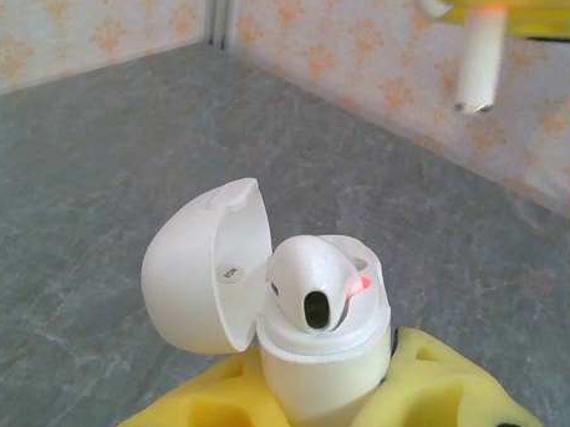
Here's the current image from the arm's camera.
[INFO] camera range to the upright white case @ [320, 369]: 7 centimetres
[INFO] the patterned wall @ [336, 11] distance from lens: 71 centimetres
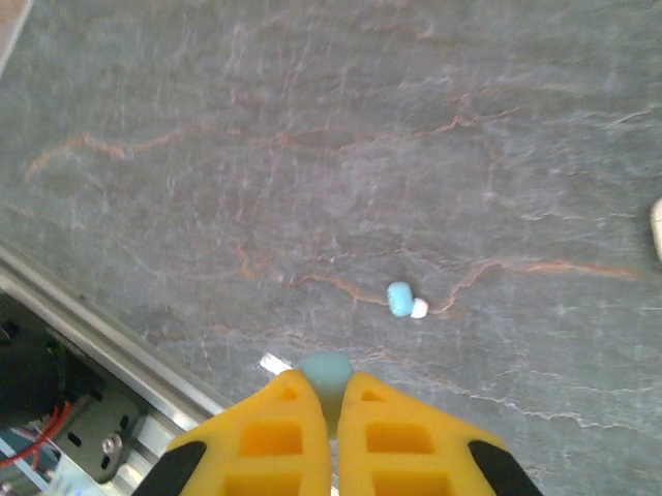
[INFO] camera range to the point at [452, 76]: 26 centimetres
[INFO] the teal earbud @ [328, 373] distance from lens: 9 centimetres
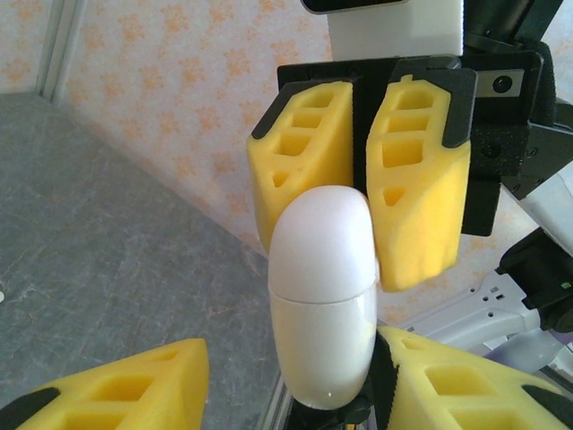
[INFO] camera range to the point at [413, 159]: 9 centimetres
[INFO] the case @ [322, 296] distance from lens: 7 centimetres
